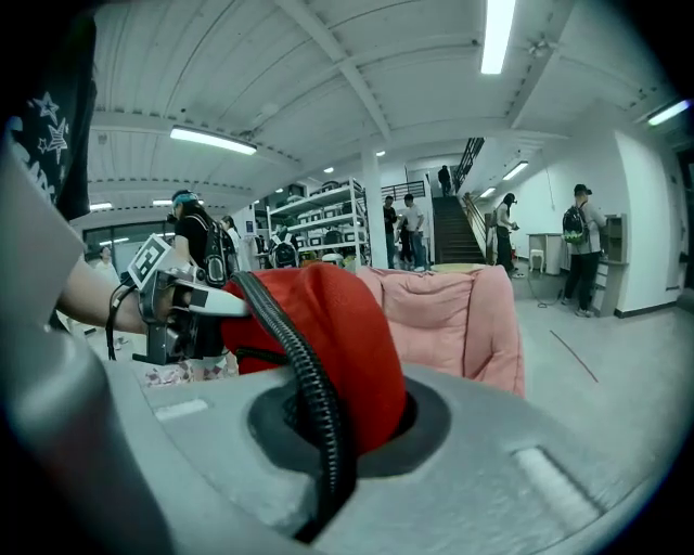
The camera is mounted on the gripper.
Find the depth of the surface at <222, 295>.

I'd estimate 15 centimetres.

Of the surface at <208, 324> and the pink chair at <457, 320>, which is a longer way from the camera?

It would be the pink chair at <457, 320>.

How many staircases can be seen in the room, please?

One staircase

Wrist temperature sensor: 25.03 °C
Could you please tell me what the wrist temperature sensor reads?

The wrist temperature sensor reads 25.03 °C.

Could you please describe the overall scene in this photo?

A fisheye view shows a large indoor room with a white ceiling, strip lights, storage shelves and a staircase at the back. In the foreground, a red fabric item with a black zipper sits close to the camera, with a pink padded item behind it and a gripper device on someone's arm to the left. Several people, some wearing backpacks, are standing around in the background.

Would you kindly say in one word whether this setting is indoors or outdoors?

Indoors

